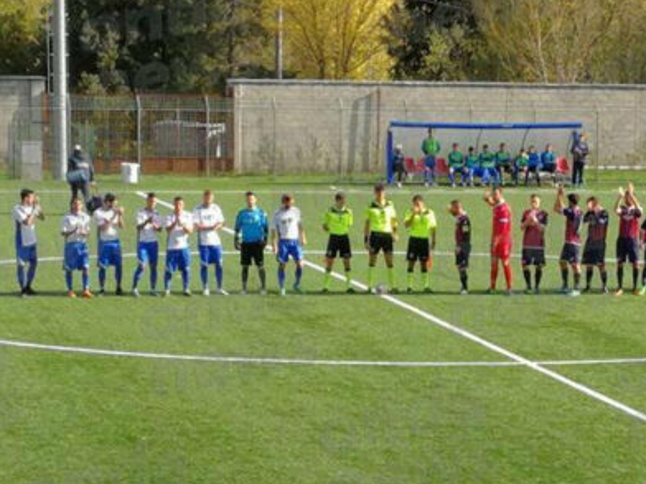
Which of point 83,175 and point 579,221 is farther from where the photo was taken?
point 83,175

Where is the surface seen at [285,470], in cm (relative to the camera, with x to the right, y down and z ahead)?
(-34, 212, 1431)

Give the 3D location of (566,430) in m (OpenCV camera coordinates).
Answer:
(2.56, 1.99, 15.99)

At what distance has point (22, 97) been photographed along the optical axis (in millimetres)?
59856

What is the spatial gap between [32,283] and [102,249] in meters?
1.90

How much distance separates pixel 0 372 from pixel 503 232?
35.3 feet

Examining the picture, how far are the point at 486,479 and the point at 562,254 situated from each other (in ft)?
44.2

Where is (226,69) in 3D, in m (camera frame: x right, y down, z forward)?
(-5.01, -8.97, 79.94)

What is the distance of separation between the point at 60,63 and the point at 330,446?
40384 millimetres

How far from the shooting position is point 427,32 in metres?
77.3

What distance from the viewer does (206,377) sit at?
62.2 feet

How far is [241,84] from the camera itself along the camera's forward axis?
6116 centimetres

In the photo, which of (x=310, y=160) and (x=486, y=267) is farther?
(x=310, y=160)

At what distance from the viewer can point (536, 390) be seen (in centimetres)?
1809

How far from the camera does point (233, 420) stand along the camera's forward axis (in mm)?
16463

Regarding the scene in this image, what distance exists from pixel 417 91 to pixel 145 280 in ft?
116

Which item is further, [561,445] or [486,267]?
[486,267]

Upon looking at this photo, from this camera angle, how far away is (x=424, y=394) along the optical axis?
58.7 ft

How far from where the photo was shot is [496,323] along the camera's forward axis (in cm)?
2344

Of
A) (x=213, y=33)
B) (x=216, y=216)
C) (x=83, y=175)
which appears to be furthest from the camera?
(x=213, y=33)

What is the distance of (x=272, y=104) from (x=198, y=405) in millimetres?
44730

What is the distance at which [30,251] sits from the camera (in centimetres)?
2640

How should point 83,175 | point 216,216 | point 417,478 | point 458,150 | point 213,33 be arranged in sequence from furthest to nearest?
1. point 213,33
2. point 458,150
3. point 83,175
4. point 216,216
5. point 417,478
